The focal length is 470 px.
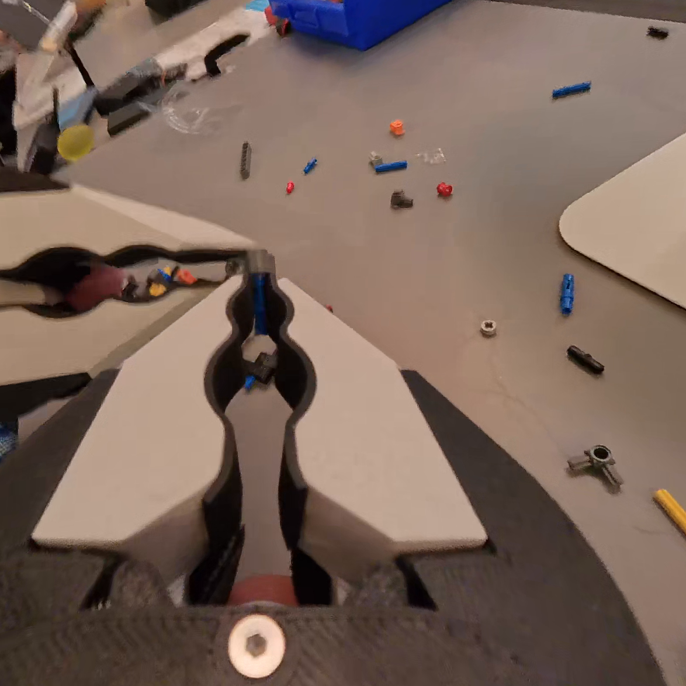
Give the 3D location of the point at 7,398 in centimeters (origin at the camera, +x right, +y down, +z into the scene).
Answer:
(-11.2, 1.9, 14.0)

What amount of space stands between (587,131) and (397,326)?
0.647 feet

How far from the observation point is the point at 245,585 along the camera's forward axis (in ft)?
0.684

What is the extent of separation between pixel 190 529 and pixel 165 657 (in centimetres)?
2.0

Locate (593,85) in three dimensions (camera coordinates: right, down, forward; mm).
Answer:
(177, -190, 374)

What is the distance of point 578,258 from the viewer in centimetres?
28.1

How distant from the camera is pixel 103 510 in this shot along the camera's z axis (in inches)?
2.48

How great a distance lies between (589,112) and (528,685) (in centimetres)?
39.1

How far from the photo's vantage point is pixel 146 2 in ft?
3.528

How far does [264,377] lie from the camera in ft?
0.881

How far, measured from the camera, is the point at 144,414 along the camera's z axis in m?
0.078

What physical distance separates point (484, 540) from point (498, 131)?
365 millimetres

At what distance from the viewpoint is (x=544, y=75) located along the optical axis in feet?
1.314

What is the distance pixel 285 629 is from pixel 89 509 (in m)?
0.032

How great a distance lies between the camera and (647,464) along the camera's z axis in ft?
0.688

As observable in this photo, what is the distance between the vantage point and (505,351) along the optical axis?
254 millimetres

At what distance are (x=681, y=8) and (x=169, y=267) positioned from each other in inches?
17.65

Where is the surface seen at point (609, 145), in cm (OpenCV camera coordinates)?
(16.4, -12.6, 33.0)
